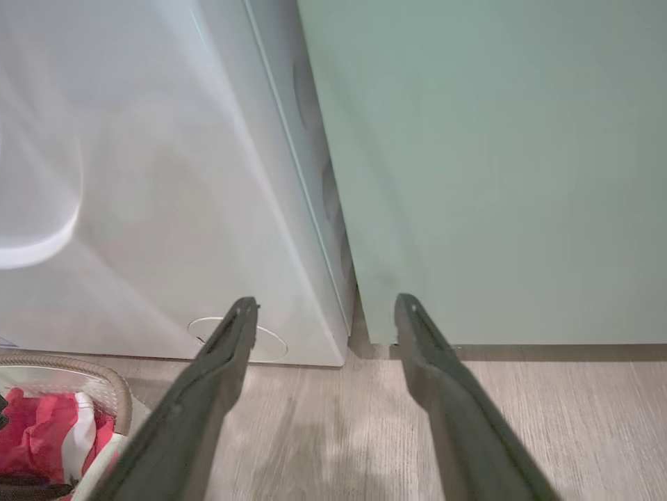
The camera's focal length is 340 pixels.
(1) Given 49 centimeters, is the spot at (292, 158) nearer the camera than that?
Solution: yes
(2) Which is the closer of the two, the spot at (542, 453) or the spot at (494, 181)?
Solution: the spot at (494, 181)
(3) Estimate the camera's range to the spot at (0, 387). I need it in cm.
Solution: about 37.0 centimeters
